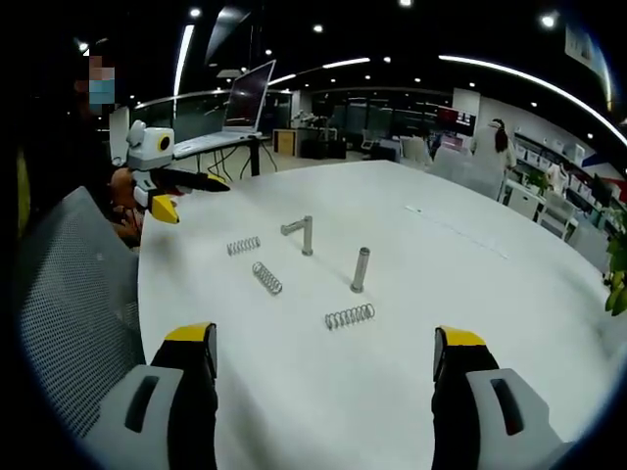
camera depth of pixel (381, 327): 0.2 meters.
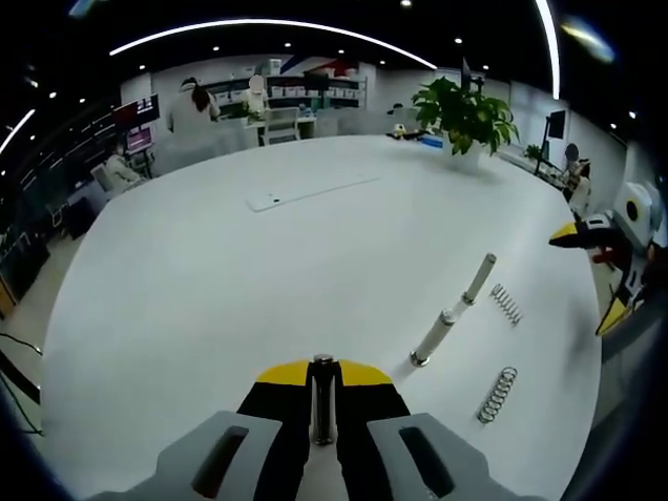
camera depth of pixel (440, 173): 0.6 meters.
